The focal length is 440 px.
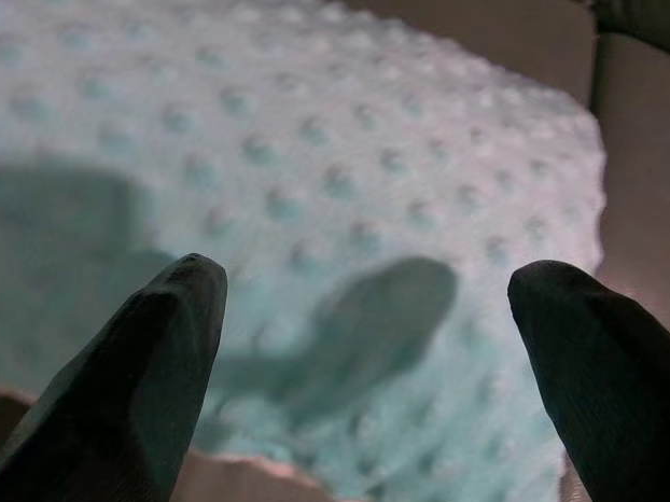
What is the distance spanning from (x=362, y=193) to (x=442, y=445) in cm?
8.0

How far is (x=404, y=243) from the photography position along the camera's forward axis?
0.132m

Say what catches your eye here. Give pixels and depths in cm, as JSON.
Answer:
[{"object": "pillow", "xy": [345, 153], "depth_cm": 13.7}]

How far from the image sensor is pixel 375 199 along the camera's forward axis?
5.24 inches

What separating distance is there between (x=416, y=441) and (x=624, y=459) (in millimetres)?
73

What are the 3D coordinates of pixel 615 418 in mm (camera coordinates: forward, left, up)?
(71, -45, -27)

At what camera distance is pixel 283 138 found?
138 millimetres

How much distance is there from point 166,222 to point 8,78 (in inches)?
2.30

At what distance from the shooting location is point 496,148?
16.1cm

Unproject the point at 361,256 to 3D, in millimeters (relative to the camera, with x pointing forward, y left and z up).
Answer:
(124, -7, -2)

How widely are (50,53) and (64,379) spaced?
107 mm

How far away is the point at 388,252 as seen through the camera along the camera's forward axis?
0.406 feet

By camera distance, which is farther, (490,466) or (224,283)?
(490,466)

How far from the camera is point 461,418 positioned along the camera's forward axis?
0.433 feet

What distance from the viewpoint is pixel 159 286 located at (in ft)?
0.269

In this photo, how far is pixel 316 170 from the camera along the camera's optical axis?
13.5 cm

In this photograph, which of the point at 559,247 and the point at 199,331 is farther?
the point at 559,247

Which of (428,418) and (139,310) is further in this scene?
(428,418)
